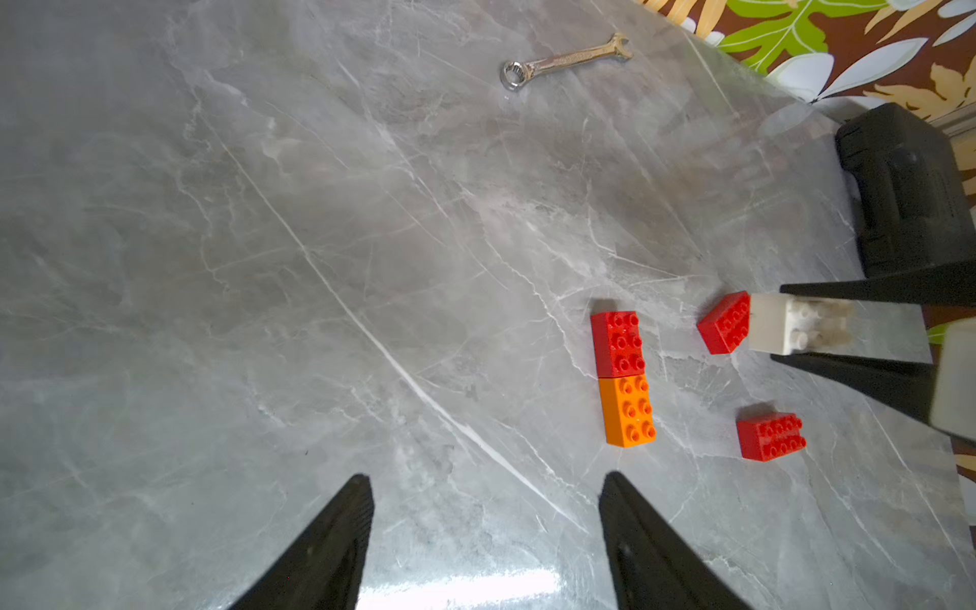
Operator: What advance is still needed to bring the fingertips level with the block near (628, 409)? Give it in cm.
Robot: 13
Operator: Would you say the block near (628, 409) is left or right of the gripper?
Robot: right
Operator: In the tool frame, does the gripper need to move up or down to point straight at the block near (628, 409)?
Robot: down
